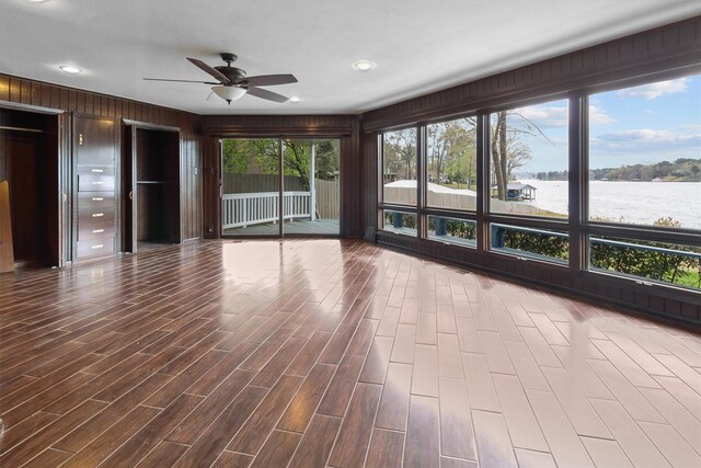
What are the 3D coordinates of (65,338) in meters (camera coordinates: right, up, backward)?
(-2.07, -0.76, -2.92)

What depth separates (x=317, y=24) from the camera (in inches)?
140

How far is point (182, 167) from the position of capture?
25.0ft

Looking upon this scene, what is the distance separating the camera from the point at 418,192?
6.65 m

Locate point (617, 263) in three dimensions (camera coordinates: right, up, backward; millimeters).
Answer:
(2729, -303, -4113)

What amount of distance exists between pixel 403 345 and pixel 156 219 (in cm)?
682

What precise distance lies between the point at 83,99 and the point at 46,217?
178 centimetres

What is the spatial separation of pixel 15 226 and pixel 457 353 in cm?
605

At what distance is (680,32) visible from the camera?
3.35 meters

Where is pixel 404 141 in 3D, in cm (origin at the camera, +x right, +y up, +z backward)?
(95, 161, -703)

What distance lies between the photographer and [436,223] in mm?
6488

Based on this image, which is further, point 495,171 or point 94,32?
point 495,171

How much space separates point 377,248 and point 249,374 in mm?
4968

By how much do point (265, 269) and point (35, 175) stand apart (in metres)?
3.53

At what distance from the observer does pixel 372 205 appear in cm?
781

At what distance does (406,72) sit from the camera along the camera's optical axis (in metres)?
5.05

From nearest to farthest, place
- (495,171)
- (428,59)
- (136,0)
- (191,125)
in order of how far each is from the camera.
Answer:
(136,0) < (428,59) < (495,171) < (191,125)

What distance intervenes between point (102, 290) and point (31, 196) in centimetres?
256

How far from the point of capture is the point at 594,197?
4152 mm

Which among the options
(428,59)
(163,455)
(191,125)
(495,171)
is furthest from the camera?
(191,125)

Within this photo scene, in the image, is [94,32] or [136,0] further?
[94,32]

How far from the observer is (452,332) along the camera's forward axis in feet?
10.2

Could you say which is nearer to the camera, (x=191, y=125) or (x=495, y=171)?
(x=495, y=171)
